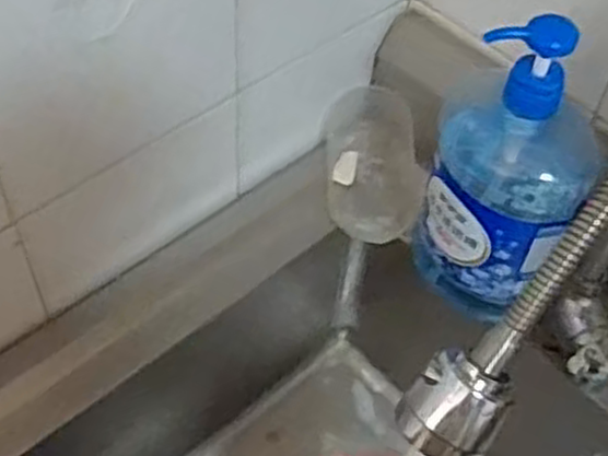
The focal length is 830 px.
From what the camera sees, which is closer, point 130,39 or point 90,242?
point 130,39

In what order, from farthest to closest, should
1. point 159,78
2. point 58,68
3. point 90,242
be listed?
point 90,242 > point 159,78 > point 58,68

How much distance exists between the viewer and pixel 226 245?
0.708 metres

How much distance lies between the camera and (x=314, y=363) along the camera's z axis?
34.83 inches

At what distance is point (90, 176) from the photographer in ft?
1.909

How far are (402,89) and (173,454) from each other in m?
0.407

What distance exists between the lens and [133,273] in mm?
676

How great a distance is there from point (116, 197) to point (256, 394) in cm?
30.9

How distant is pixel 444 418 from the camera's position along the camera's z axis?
431mm

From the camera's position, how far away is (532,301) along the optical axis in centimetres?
41.3

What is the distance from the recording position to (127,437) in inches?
27.90

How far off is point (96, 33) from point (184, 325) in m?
0.259

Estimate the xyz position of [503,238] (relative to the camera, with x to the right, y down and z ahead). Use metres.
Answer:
(0.142, 0.007, 0.597)

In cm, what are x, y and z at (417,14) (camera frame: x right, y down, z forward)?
(10.1, -19.1, 73.7)

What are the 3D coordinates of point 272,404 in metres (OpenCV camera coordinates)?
(-0.032, 0.180, 0.858)

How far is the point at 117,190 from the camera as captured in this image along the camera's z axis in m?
0.609

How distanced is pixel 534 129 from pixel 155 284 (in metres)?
0.318

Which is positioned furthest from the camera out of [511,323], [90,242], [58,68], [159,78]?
[90,242]

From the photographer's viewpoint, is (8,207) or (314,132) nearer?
(8,207)

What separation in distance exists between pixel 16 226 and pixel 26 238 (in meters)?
0.017

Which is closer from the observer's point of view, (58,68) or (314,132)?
(58,68)

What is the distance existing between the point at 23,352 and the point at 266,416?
0.975 feet

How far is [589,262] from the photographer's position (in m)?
0.613
